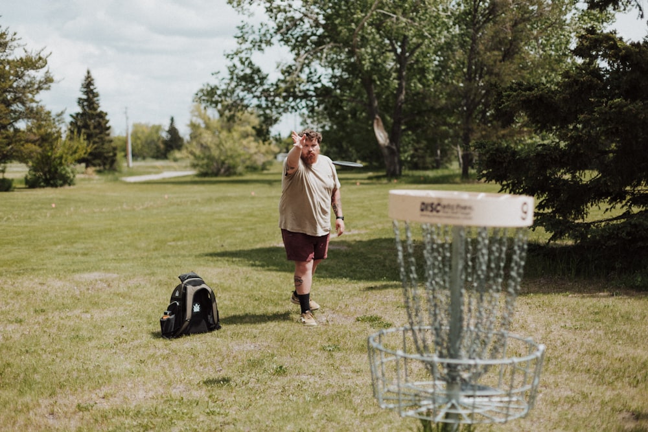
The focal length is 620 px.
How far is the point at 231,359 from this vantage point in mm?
5770

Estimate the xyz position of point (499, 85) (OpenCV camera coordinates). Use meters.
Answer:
(2.71, -2.01, 9.57)

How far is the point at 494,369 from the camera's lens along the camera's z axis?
17.4 ft

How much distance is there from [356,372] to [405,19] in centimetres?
3010

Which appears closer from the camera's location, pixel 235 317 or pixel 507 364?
pixel 507 364

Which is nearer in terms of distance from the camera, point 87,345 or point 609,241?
point 87,345

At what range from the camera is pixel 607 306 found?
7.41 metres

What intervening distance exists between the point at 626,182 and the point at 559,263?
1610 mm

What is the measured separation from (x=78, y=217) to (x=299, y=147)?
52.9 ft

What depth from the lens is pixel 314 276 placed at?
33.0 feet

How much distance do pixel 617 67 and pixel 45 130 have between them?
31.5 m

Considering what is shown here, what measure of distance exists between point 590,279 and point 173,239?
9536mm

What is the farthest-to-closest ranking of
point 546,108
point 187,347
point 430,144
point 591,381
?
point 430,144
point 546,108
point 187,347
point 591,381

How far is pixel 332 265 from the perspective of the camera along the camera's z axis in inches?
433

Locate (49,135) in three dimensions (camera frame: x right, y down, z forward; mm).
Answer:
(-15015, -4432, 34000)

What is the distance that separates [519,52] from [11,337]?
28.8 metres

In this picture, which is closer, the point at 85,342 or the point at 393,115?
the point at 85,342

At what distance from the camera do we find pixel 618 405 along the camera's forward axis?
448cm

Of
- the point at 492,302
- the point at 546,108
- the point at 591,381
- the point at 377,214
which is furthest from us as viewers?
the point at 377,214

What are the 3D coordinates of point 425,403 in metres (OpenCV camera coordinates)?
(0.49, 0.90, 2.98)

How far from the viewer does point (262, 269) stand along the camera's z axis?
10.7m

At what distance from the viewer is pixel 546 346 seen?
19.6 feet

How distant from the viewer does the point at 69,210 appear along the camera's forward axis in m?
22.6
